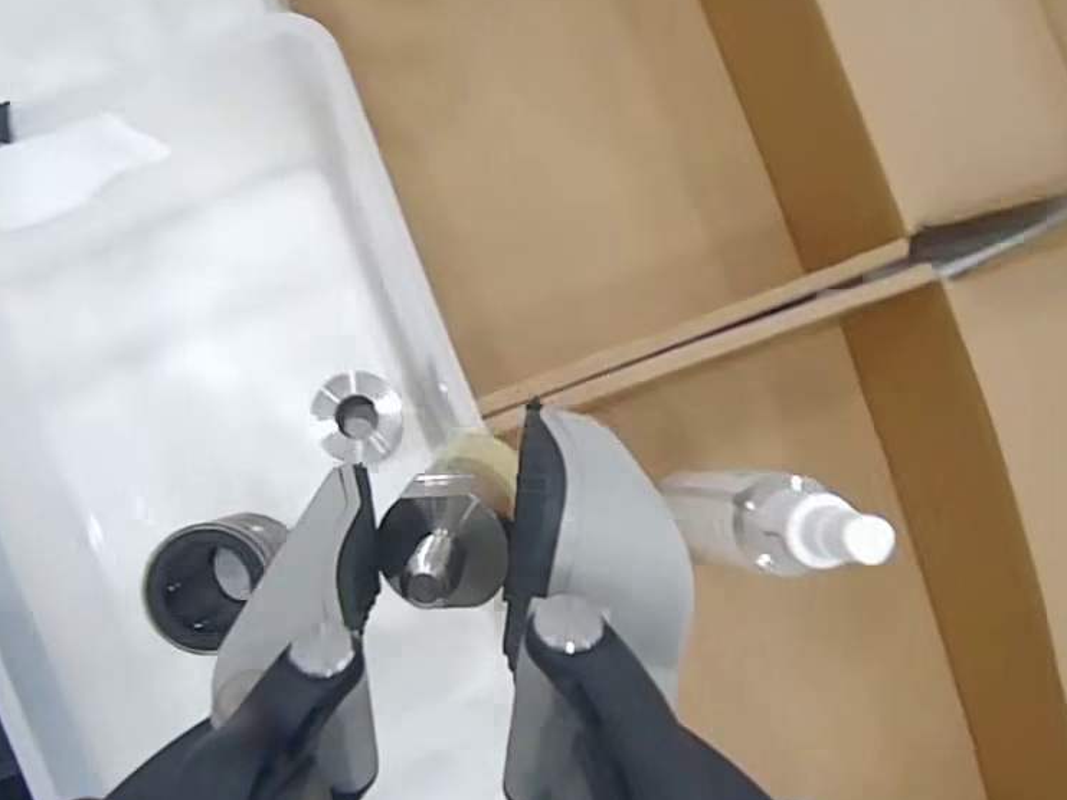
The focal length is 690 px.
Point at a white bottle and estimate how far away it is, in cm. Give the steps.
Location: (753, 520)
Edge pixels: (772, 575), (781, 473)
Span in the image = √((781 − 772)² + (575 − 473)²) = 102 px
True span ≈ 3.7 cm
Distance from the camera = focal length × true span ÷ span in the image = 690 × 3.7 ÷ 102 = 25.0 cm
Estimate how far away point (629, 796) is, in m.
0.069
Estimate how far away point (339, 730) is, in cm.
8.5
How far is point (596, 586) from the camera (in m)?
0.097
